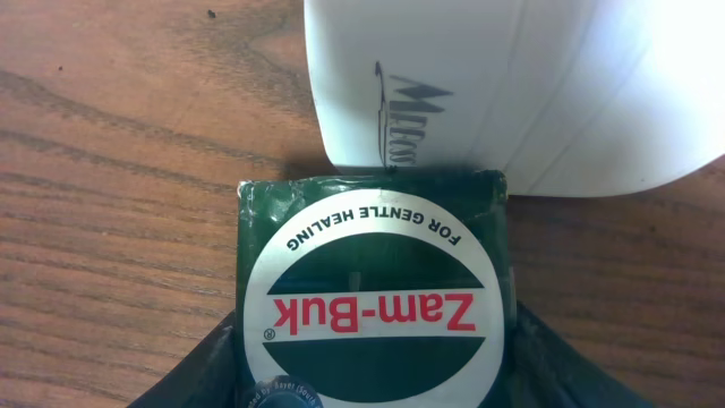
Checking: how far is the spot at (x=620, y=218) from my camera right now? (in inches) Digits only. -> 4.2
Find the distance between the spot at (x=182, y=111) and the camera. (in inches) Digits only. -> 4.8
Which one is more distant from the lens: the spot at (x=445, y=278) or the spot at (x=722, y=253)? -> spot at (x=722, y=253)
Tell me the distance from the camera to the spot at (x=668, y=339). (in inches) Digits only. -> 3.9
